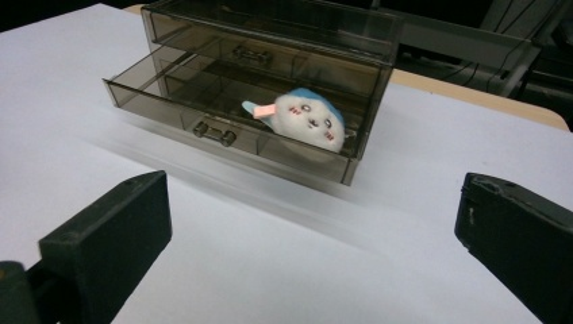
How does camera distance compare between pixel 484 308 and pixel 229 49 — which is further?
pixel 229 49

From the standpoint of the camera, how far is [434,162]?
30.5 cm

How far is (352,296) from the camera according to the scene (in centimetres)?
20.1

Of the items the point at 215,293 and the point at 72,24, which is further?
the point at 72,24

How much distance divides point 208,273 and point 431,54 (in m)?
2.092

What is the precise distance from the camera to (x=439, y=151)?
12.52 inches

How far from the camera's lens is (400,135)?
334mm

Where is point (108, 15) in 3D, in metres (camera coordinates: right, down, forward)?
(-0.309, -0.258, 0.510)

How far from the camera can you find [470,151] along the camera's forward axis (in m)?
0.322

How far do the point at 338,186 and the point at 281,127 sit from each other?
0.279 ft

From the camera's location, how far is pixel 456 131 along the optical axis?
34.7cm

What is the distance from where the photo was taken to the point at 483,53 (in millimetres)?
1459

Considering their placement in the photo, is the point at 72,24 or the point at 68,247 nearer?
the point at 68,247

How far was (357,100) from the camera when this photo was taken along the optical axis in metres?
0.253

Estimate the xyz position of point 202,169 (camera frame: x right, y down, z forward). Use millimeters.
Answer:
(-77, 6, 273)

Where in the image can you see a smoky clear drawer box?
[284, 33]

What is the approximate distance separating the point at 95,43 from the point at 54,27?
0.302 ft

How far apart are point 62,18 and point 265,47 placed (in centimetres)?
44.7
